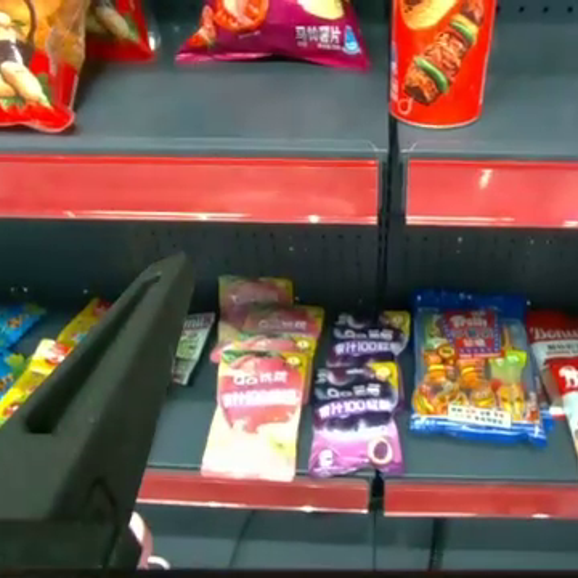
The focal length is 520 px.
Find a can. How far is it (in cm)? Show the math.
Position in the image: (440, 26)
Endpoints: (390, 64), (487, 64)
Size in pixels = 487 - 390 = 97 px
True size ≈ 6.3 cm
Distance = focal length · true size / size in pixels = 520 · 6.3 / 97 = 33.8 cm
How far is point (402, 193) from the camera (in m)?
0.329
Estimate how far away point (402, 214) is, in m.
0.335
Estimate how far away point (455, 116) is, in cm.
34.8
